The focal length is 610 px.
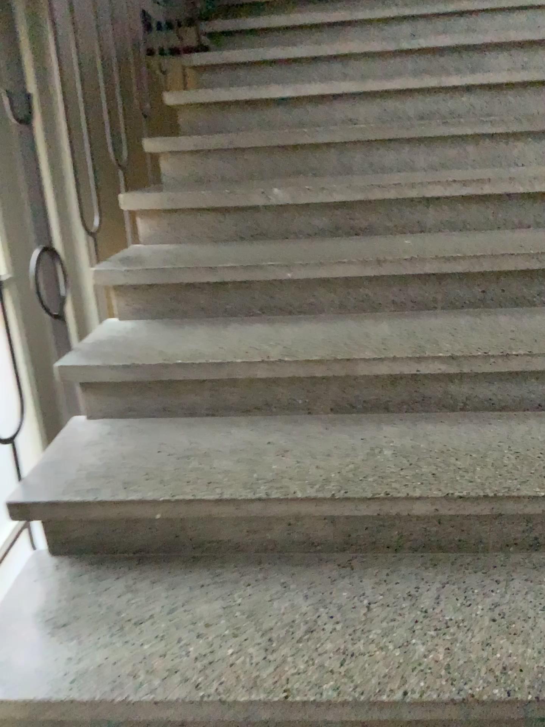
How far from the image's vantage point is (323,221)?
190 centimetres

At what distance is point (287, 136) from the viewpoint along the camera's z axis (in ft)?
6.91

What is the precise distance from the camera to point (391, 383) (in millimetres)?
1440

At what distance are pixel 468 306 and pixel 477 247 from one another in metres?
0.17

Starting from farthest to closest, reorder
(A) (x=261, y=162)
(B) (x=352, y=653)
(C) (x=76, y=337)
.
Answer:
(A) (x=261, y=162) > (C) (x=76, y=337) > (B) (x=352, y=653)

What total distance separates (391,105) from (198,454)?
5.25 ft

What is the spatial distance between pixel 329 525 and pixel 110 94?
233 cm

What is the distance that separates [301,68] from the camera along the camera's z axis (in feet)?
8.74

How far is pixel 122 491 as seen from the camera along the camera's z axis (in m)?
1.21

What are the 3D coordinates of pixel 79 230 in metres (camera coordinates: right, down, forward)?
(-0.73, -0.48, 2.31)

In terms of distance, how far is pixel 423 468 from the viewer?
3.99 ft

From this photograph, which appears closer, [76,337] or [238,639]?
[238,639]

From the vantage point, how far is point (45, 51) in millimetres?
2180

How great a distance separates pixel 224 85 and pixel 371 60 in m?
0.64

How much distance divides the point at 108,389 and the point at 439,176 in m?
1.22

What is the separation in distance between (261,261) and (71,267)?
88 centimetres

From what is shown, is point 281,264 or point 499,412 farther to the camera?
point 281,264

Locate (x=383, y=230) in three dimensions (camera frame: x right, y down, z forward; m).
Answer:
(0.35, -0.39, 1.87)

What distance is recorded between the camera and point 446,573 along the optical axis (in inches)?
45.8

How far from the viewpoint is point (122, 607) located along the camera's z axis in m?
1.13

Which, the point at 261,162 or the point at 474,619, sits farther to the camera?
the point at 261,162

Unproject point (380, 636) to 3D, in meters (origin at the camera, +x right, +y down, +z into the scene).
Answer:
(0.19, 0.48, 1.03)

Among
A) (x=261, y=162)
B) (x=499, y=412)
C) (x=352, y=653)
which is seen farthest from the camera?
(x=261, y=162)
